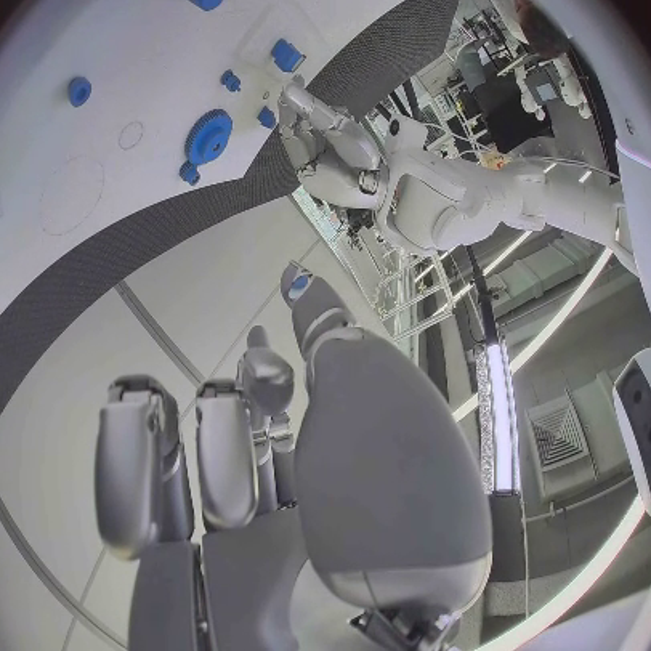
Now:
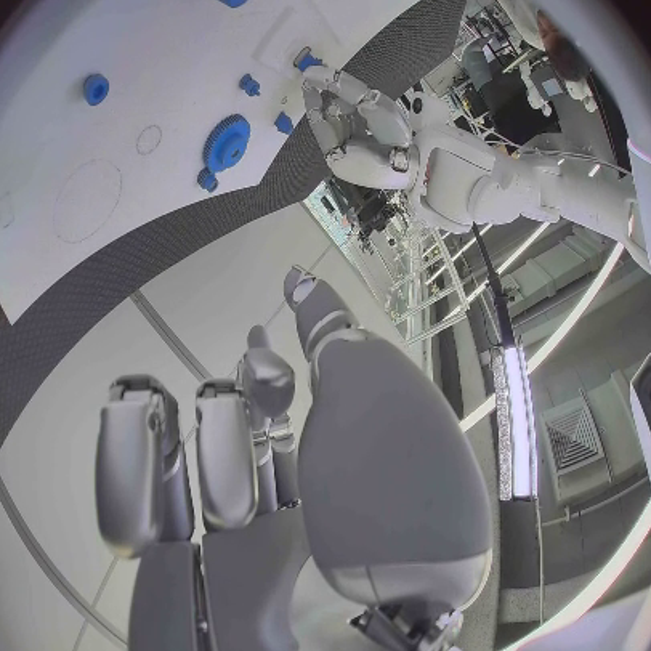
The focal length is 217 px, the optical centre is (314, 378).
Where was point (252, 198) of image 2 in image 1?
[236, 191]
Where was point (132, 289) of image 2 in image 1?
[116, 280]
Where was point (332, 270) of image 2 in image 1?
[321, 266]
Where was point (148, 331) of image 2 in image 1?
[133, 323]
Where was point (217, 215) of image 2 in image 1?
[200, 208]
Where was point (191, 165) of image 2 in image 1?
[173, 159]
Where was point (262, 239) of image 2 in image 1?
[249, 233]
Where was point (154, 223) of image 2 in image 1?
[137, 215]
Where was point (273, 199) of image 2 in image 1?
[257, 193]
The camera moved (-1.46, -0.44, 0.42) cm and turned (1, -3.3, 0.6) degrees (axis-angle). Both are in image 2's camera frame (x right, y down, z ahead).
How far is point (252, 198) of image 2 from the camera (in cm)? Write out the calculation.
Same point in image 1: (236, 191)
Lens distortion: too large to triangulate
Estimated depth ≈ 37.8 cm
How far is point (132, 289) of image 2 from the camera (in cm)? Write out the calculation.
Same point in image 1: (116, 280)
Lens distortion: too large to triangulate
Estimated depth ≈ 24.3 cm
